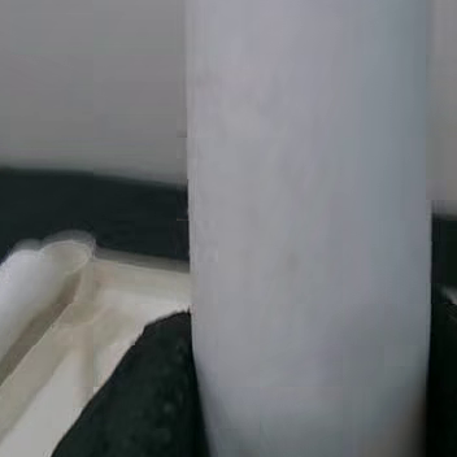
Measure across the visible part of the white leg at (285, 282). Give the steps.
Real span ≈ 3.3 cm
Edges: (194, 283), (429, 281)
Span in pixels = √((429 - 194)² + (283 - 281)²) = 235 px
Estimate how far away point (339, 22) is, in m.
0.064
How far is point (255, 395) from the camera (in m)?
0.070
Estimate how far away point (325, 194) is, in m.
0.066
